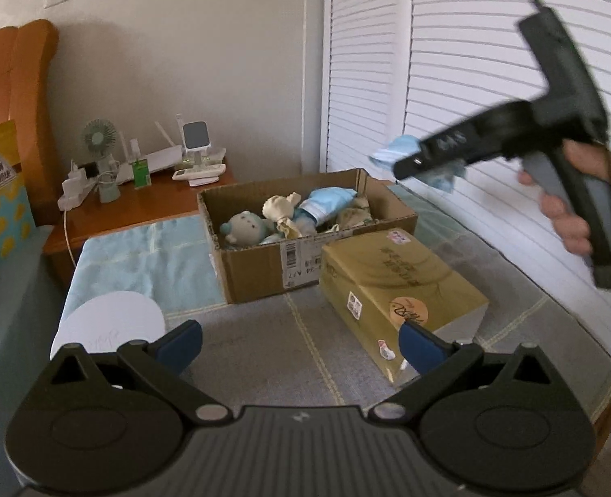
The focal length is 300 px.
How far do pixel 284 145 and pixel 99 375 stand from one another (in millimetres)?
1018

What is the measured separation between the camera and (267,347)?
0.254 m

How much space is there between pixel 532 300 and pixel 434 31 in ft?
1.473

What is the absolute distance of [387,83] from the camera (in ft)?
1.949

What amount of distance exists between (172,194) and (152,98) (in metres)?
0.373

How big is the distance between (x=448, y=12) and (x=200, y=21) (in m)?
0.710

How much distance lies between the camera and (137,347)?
3.33 inches

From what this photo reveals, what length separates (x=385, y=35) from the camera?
1.780 ft

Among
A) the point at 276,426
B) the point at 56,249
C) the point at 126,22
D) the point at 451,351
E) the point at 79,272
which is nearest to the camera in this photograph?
the point at 276,426

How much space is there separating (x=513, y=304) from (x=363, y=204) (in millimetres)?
239

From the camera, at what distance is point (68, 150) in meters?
0.694

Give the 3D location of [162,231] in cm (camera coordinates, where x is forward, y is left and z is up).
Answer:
(40.7, 20.9, 2.5)

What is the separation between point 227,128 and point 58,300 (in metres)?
0.708

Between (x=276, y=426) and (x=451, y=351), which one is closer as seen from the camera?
(x=276, y=426)

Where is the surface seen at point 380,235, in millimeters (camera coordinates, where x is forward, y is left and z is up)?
(292, -74, 13)

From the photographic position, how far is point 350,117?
789mm

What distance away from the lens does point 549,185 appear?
155 mm

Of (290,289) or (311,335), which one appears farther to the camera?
(290,289)

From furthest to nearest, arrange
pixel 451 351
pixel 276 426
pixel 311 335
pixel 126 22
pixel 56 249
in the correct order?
1. pixel 126 22
2. pixel 56 249
3. pixel 311 335
4. pixel 451 351
5. pixel 276 426

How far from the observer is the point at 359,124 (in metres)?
0.757

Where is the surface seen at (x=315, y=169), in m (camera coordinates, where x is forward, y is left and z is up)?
(1.067, -0.037, 0.284)

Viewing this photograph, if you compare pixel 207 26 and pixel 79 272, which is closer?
pixel 79 272

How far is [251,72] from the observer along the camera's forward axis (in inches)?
32.56
